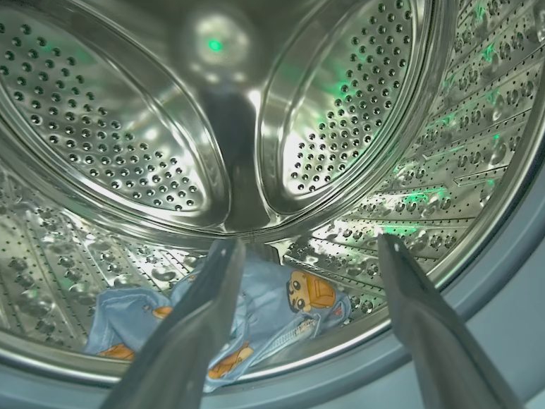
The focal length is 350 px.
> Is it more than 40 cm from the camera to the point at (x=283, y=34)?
No
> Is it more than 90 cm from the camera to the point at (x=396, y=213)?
No
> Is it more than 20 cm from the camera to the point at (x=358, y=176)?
Yes
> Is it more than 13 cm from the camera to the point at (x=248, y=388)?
Yes
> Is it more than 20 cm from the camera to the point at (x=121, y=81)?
Yes
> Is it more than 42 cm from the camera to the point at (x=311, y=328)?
No
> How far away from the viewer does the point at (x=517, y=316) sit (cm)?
About 14.9 cm
